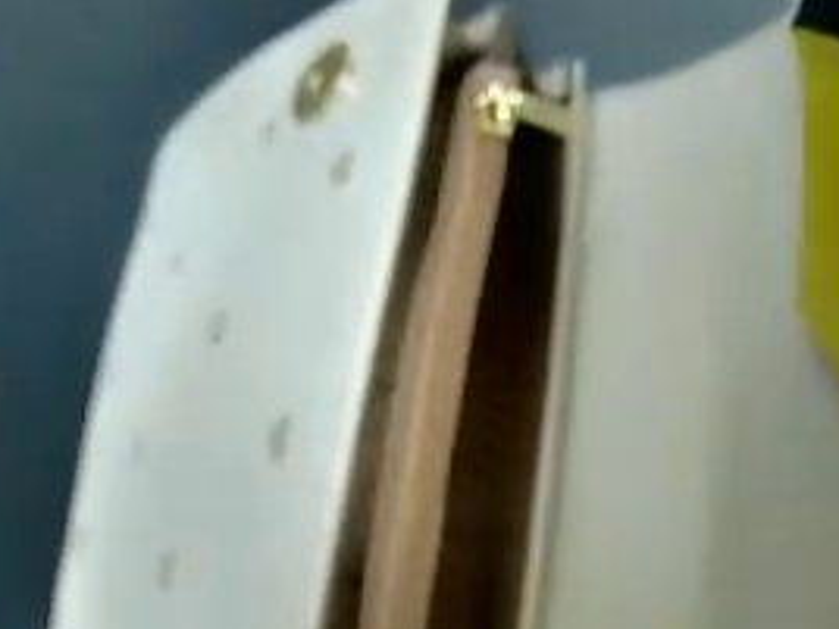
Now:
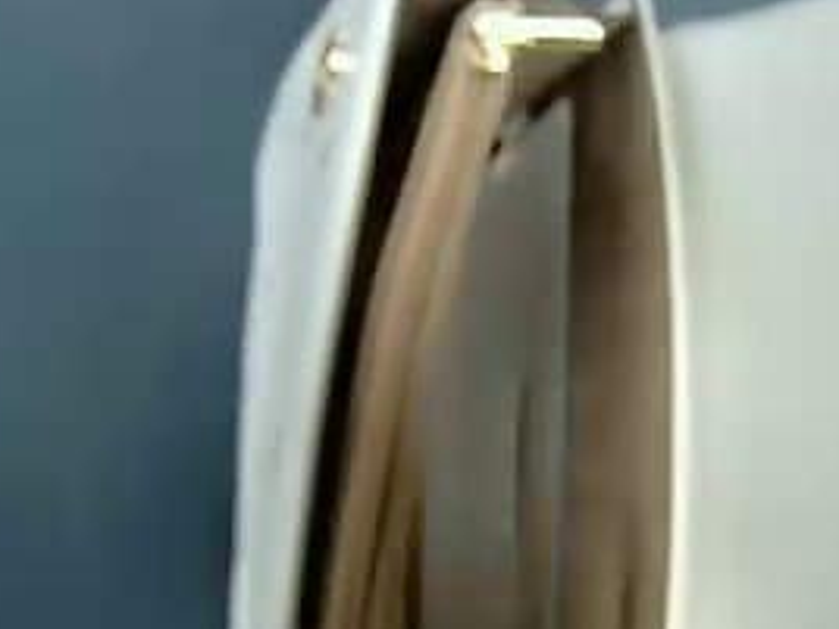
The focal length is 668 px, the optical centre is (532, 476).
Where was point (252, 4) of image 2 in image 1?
[158, 12]
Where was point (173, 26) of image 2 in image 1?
[82, 25]
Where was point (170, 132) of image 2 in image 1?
[59, 133]
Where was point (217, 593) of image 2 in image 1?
[50, 593]
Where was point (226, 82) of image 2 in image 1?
[120, 88]
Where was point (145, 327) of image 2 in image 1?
[8, 324]
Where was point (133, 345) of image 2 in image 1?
out of view
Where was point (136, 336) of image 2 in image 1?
out of view
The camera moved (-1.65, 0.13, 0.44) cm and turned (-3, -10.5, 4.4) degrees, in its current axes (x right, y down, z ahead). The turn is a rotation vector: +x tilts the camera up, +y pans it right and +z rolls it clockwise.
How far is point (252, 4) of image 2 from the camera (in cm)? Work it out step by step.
Same point in image 1: (158, 12)
Lens distortion: too large to triangulate
Depth by eye ≈ 19.1 cm
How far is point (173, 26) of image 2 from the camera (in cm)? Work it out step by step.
Same point in image 1: (82, 25)
Lens distortion: too large to triangulate
Depth by eye ≈ 18.0 cm
